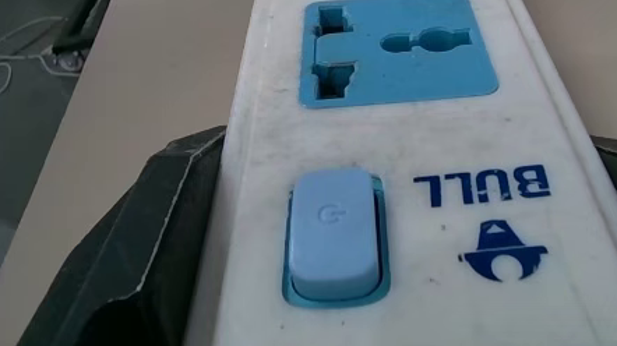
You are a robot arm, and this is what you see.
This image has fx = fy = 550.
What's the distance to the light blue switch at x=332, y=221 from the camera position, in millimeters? about 66 mm
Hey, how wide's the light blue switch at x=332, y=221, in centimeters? about 1.1 cm
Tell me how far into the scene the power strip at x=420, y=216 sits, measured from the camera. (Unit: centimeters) about 6.9 cm
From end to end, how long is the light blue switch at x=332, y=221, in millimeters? about 16 mm
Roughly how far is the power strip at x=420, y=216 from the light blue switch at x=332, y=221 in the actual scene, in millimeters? about 11 mm
